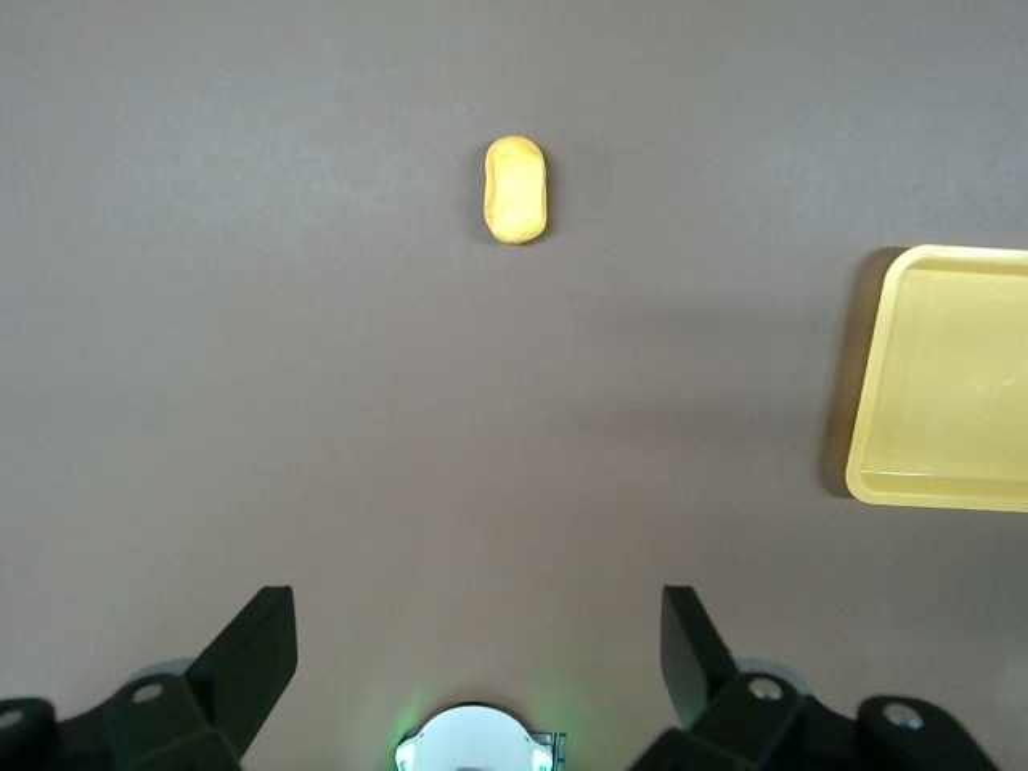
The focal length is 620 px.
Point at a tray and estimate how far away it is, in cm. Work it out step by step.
Pixel: (940, 432)
Edge pixels: (937, 246), (937, 506)
Size in pixels = 506 - 246 = 260 px
True size ≈ 26.5 cm
Distance = focal length · true size / size in pixels = 620 · 26.5 / 260 = 63.2 cm
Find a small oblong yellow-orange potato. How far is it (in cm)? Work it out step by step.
Pixel: (516, 164)
Edge pixels: (515, 135), (515, 243)
Size in pixels = 243 - 135 = 108 px
True size ≈ 9.1 cm
Distance = focal length · true size / size in pixels = 620 · 9.1 / 108 = 52.2 cm
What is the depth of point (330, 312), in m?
0.619
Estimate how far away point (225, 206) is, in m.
0.595
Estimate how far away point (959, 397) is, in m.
0.630
